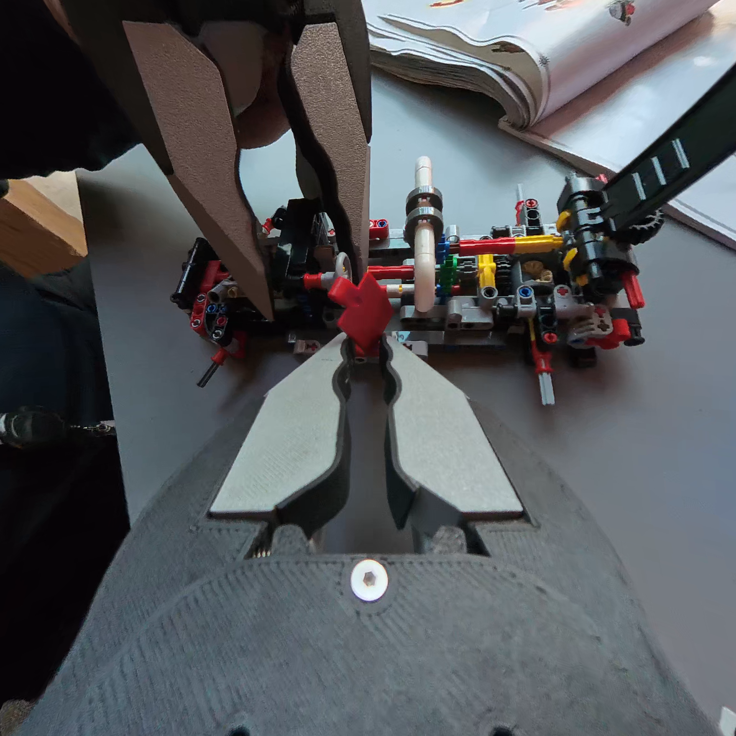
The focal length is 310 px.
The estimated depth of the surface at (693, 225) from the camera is 0.174 m.
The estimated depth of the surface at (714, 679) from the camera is 0.108 m.
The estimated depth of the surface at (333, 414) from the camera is 0.090 m.
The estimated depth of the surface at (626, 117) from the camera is 0.207 m.
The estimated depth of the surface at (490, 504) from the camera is 0.066 m.
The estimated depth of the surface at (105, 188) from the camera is 0.273 m.
